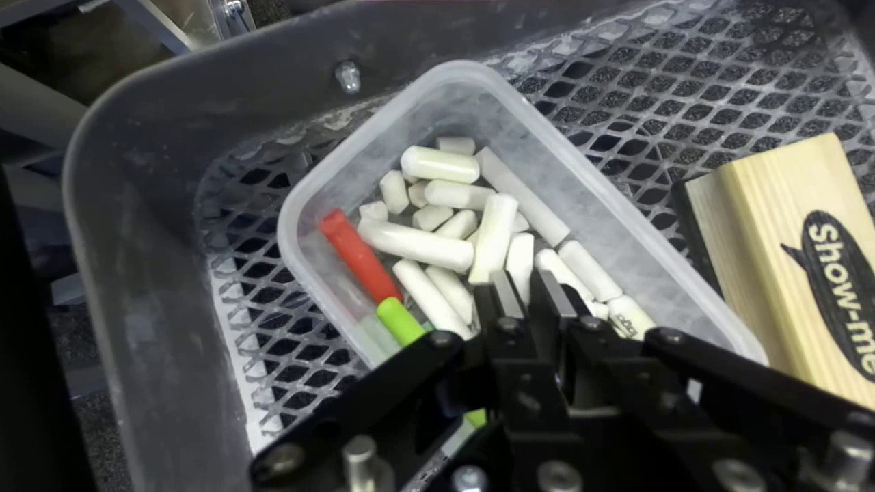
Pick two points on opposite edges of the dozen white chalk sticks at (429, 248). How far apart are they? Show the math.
True span ~ 4.4 cm
Edges: (358, 230), (473, 259)
Apparent span = sqrt((473 - 358)**2 + (259 - 230)**2) = 119 px
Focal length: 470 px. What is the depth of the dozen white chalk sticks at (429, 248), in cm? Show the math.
Distance from the camera = focal length * true span / apparent span = 470 * 4.4 / 119 = 17.4 cm
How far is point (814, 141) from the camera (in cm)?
15.4
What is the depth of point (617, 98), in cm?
19.4
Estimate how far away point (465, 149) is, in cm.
17.9
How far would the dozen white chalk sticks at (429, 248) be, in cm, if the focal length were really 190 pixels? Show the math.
Distance from the camera = focal length * true span / apparent span = 190 * 4.4 / 119 = 7.0 cm
